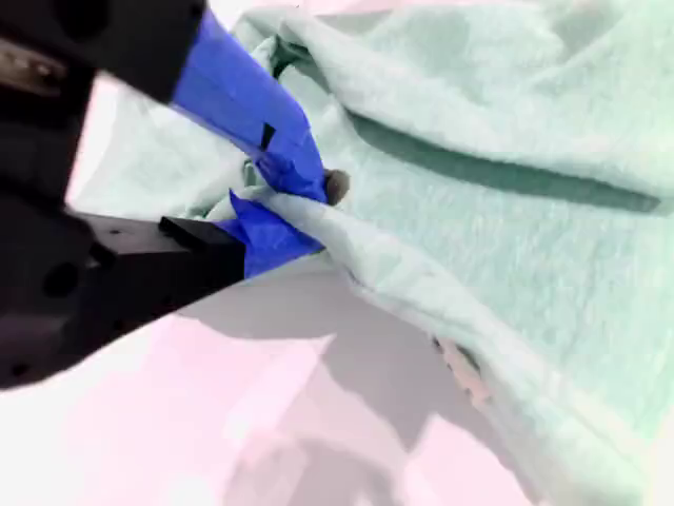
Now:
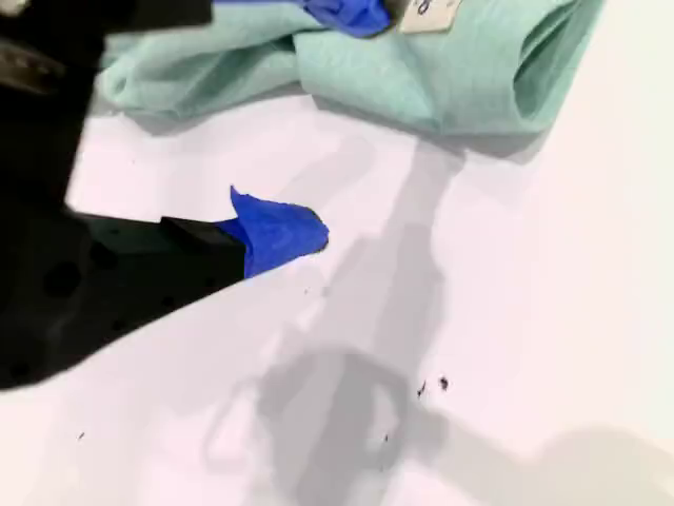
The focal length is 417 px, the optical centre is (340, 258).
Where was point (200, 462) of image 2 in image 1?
out of view
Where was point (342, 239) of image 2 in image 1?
[367, 441]
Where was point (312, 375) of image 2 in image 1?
out of view
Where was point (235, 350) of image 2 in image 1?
out of view
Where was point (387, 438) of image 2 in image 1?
out of view
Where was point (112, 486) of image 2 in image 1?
out of view
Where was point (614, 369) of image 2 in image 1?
out of view
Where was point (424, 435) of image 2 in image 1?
out of view
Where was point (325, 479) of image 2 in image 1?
out of view
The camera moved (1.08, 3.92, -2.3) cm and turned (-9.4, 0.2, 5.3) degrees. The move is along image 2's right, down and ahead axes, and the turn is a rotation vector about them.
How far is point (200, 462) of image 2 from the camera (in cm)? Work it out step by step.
In image 1: out of view, so can't triangulate
Depth by eye ≈ 16.5 cm
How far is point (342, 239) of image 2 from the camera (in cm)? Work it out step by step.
In image 1: (367, 441)
Lens distortion: small
Corrected for the turn = (367, 441) rotated by (9.4, -0.2, -5.3) degrees = (377, 361)
Parallax in y = 361 - 239 = 122 px
Pixels from centre = 361 - 258 = 103 px
Depth = (focal length * move down - pixels from centre * move ahead) / parallax = (417 * 3.92 - 103 * (-2.3)) / 122 = (1634.64 - (-236.9)) / 122 = 1871.54 / 122 = 15.3 cm
